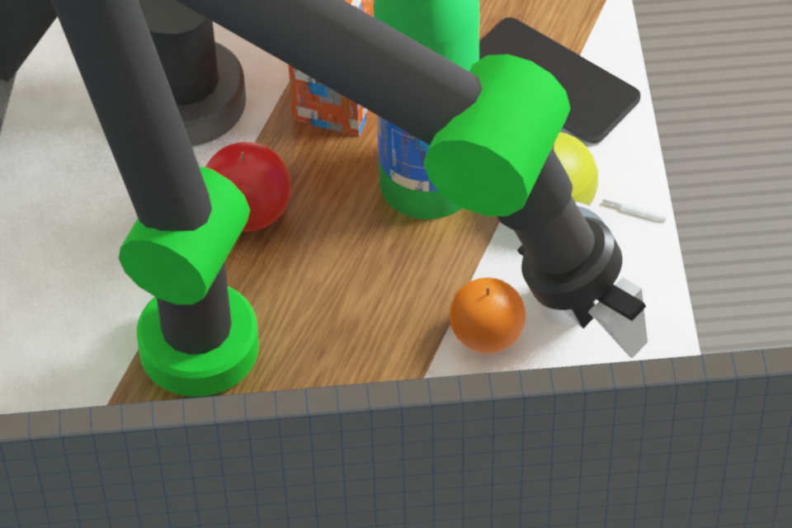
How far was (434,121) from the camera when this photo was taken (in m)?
1.916

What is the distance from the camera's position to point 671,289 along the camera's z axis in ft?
7.840

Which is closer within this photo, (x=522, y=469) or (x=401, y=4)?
(x=522, y=469)

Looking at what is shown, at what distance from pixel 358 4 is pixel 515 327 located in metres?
0.314

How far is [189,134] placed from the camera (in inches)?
97.54

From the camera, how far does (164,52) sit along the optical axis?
2425mm

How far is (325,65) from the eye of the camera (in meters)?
1.920

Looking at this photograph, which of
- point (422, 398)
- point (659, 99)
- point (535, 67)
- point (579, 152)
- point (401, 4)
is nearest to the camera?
point (422, 398)

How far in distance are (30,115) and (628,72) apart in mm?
550

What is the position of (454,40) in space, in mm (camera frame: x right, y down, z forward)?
(48, -184, 2257)

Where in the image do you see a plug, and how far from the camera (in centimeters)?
(637, 209), 243.4 centimeters

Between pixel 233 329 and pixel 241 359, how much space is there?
0.096 feet

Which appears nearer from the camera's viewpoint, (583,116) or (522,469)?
(522,469)

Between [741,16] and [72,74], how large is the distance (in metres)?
1.169

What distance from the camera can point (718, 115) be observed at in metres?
3.354

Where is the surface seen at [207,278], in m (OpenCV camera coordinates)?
(-0.150, 0.012, 2.194)

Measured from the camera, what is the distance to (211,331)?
2292 millimetres

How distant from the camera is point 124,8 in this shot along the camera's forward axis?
2.018 m
